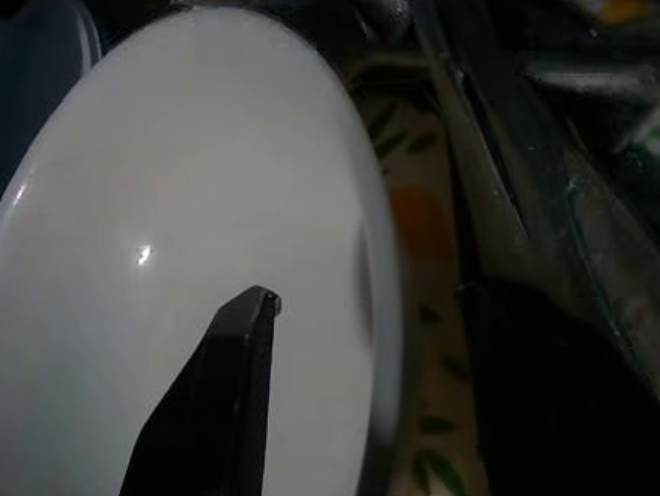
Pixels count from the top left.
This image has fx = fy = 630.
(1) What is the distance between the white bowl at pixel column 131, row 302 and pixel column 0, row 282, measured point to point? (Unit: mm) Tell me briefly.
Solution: Roughly 35 mm.
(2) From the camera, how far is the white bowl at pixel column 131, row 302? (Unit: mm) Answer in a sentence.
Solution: It's roughly 173 mm from the lens.
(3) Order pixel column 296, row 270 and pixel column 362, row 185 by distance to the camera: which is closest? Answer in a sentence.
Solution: Pretty sure it's pixel column 362, row 185.
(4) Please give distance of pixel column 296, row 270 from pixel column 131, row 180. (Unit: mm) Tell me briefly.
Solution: Looks like 54 mm.
